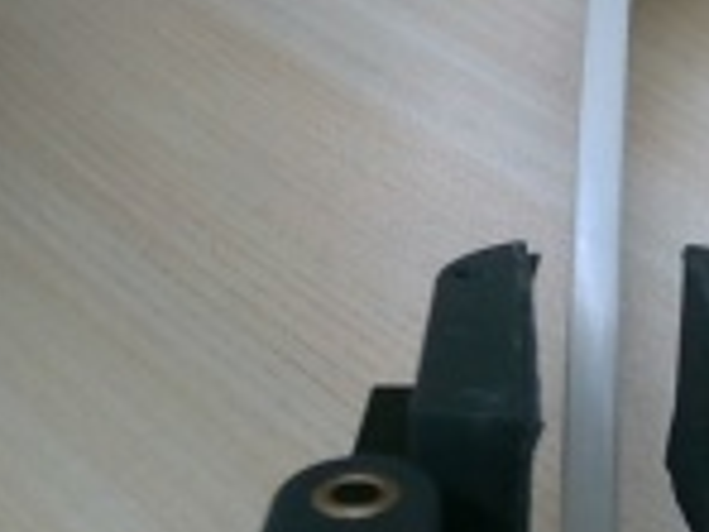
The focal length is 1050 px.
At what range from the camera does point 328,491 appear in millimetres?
72

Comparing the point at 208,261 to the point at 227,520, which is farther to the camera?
the point at 208,261

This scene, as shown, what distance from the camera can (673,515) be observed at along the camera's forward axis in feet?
0.394

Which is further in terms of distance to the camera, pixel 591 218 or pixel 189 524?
pixel 189 524

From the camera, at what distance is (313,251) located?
16.7 centimetres

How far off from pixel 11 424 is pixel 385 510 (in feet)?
0.347

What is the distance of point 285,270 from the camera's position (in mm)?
166

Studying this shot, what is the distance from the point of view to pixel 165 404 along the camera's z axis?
15.8 cm

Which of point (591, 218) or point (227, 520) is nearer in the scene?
point (591, 218)

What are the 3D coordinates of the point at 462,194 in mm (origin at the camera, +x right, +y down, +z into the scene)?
(18, -12, 167)

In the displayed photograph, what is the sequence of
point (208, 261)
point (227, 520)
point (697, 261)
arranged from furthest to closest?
point (208, 261) > point (227, 520) > point (697, 261)

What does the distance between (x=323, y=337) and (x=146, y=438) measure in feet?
0.094

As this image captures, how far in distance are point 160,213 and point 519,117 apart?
6.1cm

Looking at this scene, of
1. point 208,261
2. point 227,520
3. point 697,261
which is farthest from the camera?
point 208,261

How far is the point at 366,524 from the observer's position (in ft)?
0.223

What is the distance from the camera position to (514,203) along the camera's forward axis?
164 mm

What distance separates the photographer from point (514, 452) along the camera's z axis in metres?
0.074

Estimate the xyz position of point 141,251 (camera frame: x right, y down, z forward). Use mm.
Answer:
(-33, -2, 174)

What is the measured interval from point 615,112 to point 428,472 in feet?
0.193

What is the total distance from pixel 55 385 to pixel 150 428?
1.8 cm

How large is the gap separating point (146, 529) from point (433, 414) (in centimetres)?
8.4

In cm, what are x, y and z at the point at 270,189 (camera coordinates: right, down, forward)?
(-1.3, -1.3, 17.5)

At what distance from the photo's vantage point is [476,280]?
0.095 meters
